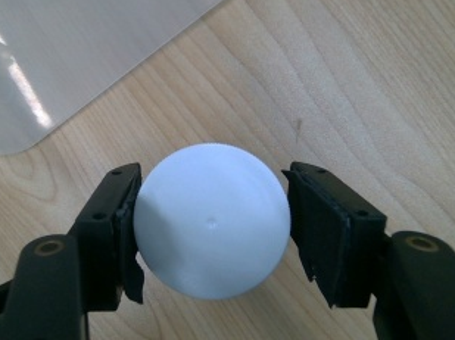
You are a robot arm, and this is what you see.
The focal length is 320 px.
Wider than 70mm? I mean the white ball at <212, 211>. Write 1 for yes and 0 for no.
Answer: 0
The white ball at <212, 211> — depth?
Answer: It's about 7.0cm away.
